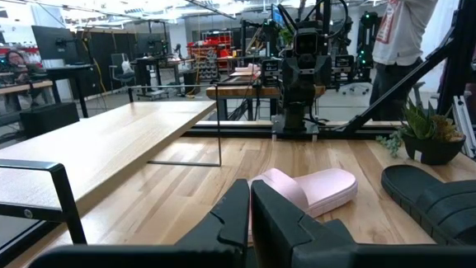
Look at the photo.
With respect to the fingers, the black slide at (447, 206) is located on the right.
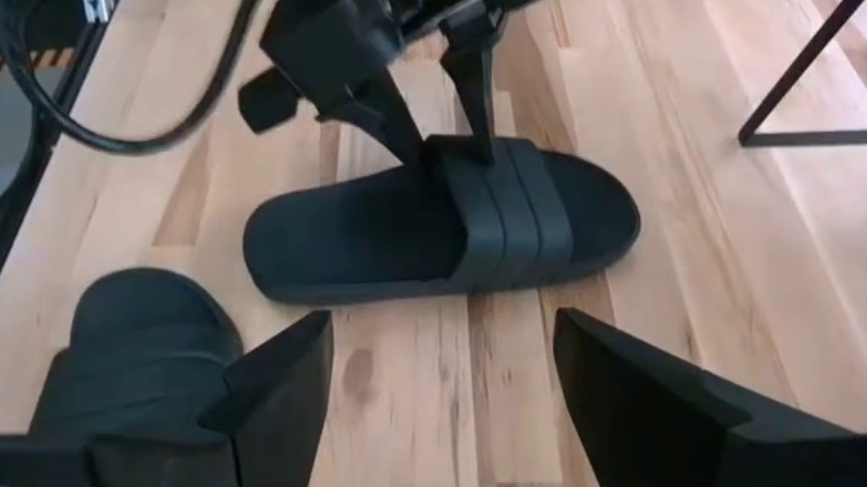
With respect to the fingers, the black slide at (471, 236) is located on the right.
